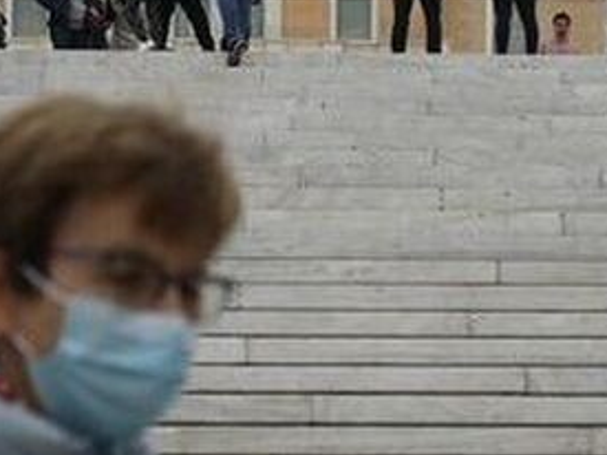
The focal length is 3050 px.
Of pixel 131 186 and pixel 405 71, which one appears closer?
pixel 131 186

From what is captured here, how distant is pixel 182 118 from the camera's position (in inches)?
114

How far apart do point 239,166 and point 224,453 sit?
4.86 metres

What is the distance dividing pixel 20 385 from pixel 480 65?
15905 millimetres

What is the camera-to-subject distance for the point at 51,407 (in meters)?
2.82

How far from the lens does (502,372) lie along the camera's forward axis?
11427mm

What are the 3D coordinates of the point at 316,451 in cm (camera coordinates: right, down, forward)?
(5, 77, 1045)

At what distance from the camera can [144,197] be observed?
2.84 meters

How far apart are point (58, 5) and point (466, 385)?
12368 millimetres

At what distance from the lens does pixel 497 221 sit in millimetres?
13997

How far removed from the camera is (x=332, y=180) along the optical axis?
49.8 ft

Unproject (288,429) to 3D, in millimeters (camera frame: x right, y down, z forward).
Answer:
(-54, 710, 10717)

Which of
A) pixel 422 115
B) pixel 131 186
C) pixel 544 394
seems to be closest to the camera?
pixel 131 186

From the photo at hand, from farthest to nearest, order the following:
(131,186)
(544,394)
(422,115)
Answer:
(422,115) > (544,394) > (131,186)

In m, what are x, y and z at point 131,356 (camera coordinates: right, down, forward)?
(-0.16, 0.12, 2.76)

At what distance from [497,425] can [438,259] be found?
228 cm

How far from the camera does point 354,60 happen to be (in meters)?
18.9

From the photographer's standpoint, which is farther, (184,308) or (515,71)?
(515,71)

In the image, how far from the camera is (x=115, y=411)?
2.77 m

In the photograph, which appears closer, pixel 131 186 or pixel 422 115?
pixel 131 186

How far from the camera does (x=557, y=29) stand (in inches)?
1237

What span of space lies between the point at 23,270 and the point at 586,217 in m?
11.2

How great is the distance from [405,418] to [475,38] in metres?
49.1
